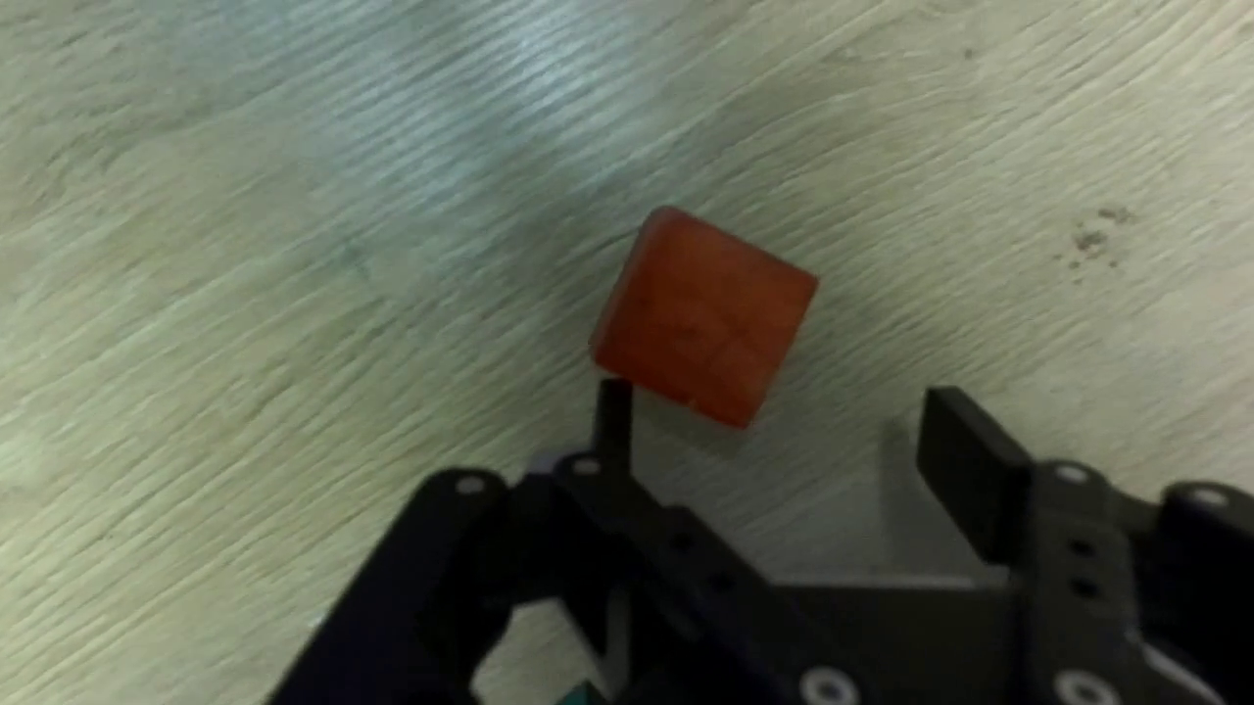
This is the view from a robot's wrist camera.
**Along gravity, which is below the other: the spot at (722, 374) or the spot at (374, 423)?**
The spot at (374, 423).

